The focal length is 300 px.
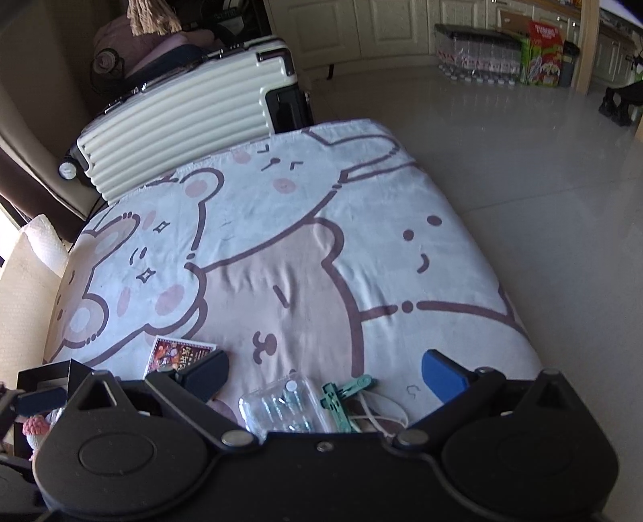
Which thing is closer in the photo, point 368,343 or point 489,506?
point 489,506

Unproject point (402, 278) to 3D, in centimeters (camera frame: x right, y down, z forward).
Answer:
(7.6, -1.0, 30.7)

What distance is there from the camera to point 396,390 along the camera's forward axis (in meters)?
0.25

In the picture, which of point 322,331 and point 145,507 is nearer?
point 145,507

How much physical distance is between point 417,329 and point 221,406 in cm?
20.6

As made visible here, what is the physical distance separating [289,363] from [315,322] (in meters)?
0.05

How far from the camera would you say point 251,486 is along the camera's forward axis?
0.04 meters

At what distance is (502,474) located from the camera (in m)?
0.04

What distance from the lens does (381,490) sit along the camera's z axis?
44mm

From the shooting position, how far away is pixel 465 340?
261 millimetres

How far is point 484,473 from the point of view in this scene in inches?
1.69

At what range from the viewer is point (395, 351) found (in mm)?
268

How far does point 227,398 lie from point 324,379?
100 millimetres

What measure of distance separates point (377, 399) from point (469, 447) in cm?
20.7

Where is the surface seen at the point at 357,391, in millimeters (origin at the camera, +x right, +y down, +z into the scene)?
(24, 90, 250)

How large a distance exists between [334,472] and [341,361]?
0.737 feet

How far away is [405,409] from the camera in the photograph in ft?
0.78

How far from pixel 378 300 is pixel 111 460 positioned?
0.901 ft

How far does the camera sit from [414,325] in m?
0.28

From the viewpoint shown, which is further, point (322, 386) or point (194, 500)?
point (322, 386)

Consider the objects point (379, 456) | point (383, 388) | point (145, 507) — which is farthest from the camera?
point (383, 388)

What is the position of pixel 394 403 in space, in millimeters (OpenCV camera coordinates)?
(57, 101, 243)

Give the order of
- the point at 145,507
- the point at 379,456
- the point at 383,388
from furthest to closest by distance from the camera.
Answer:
1. the point at 383,388
2. the point at 379,456
3. the point at 145,507
